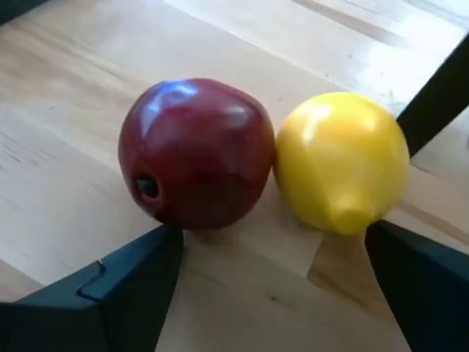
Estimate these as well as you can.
**To stop the red fruit at (x=197, y=140) from being pushed sideways into the lemon at (x=343, y=154), which side of the red fruit at (x=197, y=140) should a stopper go on, left or right, as the camera sees it?**
right

**Picture this frame reflected across its horizontal center line. On which side of the lemon at (x=343, y=154), left or right, does the red fruit at (x=197, y=140) land?**
left

